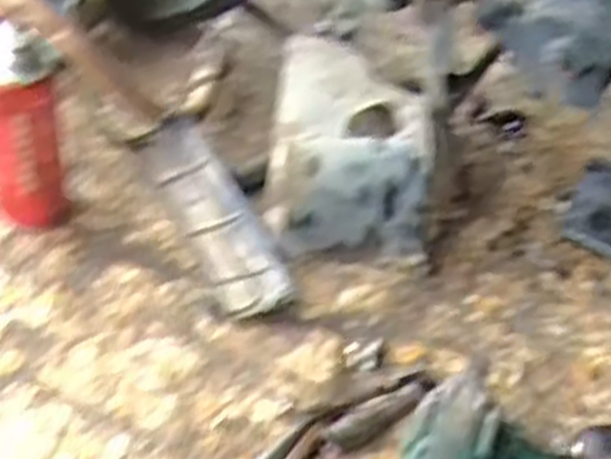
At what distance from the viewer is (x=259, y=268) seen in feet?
2.595

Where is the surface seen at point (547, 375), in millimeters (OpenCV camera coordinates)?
(181, 109, 744)

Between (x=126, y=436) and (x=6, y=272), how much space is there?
18.7 cm

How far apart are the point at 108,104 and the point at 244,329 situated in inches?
9.22

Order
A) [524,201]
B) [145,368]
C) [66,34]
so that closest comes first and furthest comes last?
1. [145,368]
2. [66,34]
3. [524,201]

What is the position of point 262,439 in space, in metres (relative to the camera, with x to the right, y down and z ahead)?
(-0.029, 0.145, 0.685)

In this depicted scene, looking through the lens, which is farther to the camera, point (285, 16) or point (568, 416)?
point (285, 16)

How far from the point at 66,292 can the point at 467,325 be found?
31.2 cm

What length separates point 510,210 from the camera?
2.887ft

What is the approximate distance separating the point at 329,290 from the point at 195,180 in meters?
0.156

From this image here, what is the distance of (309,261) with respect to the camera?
2.603 ft

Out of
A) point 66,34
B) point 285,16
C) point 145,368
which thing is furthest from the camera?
point 285,16

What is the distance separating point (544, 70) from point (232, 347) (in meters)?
0.300

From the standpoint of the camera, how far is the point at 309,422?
681 millimetres

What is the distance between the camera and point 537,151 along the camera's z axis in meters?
0.968

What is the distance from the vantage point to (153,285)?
0.780 meters

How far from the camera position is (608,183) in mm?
859

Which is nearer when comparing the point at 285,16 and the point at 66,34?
the point at 66,34

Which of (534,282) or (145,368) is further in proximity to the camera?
(534,282)

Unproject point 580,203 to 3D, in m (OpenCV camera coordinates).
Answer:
(0.237, -0.023, 0.861)

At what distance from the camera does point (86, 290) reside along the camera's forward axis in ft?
2.520

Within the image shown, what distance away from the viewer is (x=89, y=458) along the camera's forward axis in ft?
2.156

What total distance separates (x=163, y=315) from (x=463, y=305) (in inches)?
9.37
